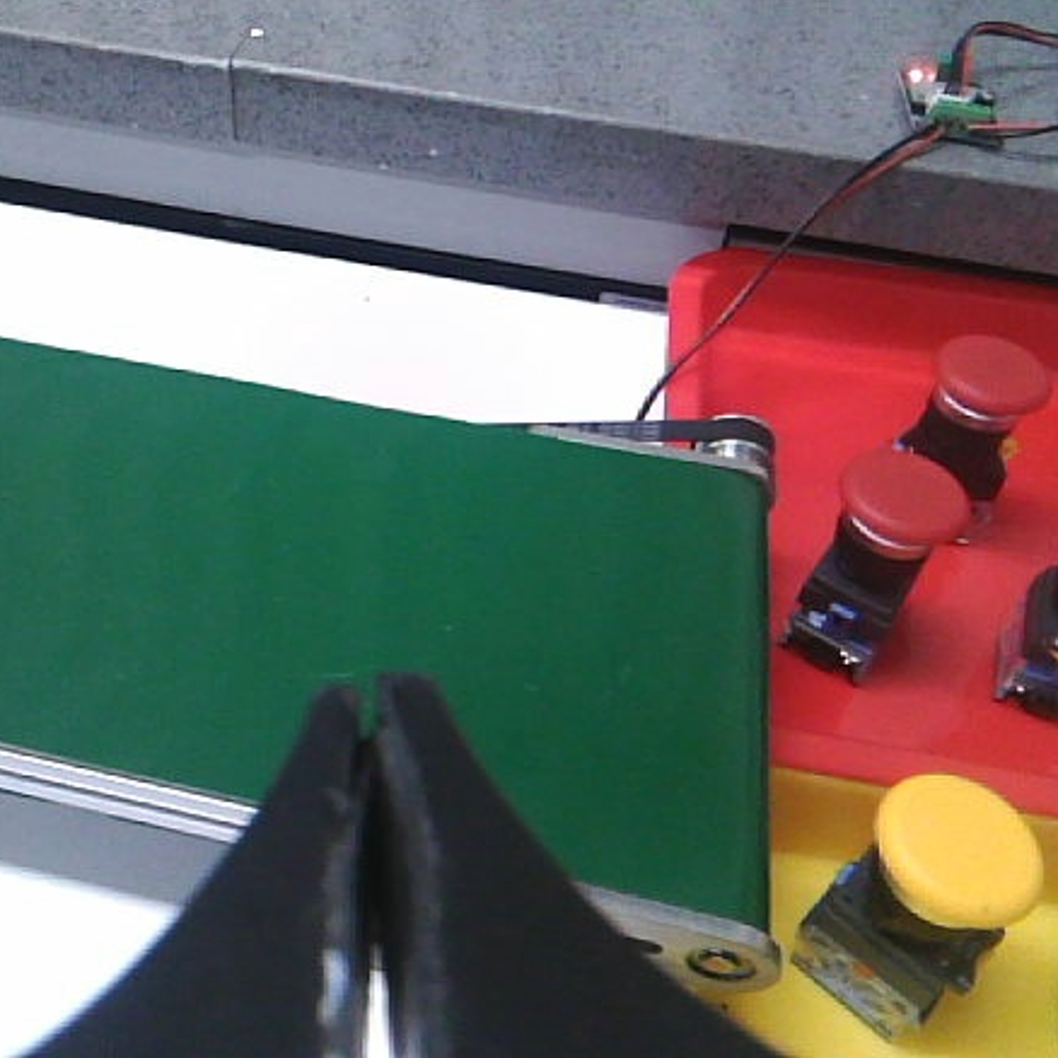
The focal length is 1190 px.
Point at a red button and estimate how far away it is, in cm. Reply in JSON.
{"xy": [989, 375], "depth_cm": 40.1}
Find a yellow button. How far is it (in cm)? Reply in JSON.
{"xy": [957, 851], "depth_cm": 28.3}
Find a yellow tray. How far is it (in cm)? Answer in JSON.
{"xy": [1010, 1015], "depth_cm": 32.9}
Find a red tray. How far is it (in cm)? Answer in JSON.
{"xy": [829, 351], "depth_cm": 52.1}
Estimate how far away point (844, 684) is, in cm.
40.3
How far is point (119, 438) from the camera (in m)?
0.38
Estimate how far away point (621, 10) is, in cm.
54.6
